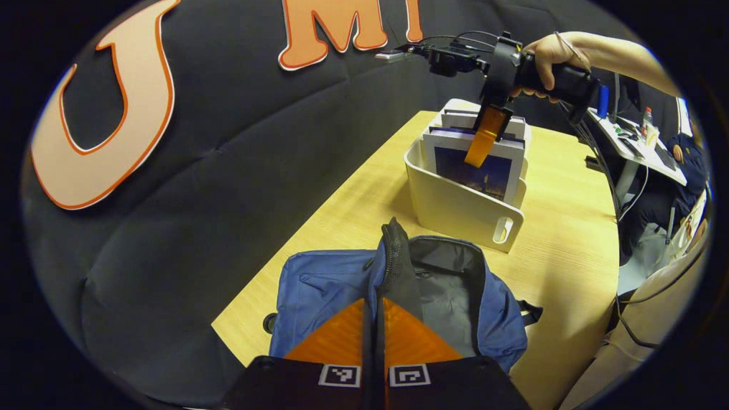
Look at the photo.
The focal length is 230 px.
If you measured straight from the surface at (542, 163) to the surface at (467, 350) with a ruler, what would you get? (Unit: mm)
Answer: 626
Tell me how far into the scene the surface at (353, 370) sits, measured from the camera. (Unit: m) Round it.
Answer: 0.06
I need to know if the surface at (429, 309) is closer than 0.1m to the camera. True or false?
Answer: false
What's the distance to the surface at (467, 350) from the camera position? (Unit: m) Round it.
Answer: 0.27
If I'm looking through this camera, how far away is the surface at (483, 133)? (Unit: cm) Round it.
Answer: 26
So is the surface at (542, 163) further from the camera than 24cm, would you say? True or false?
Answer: true
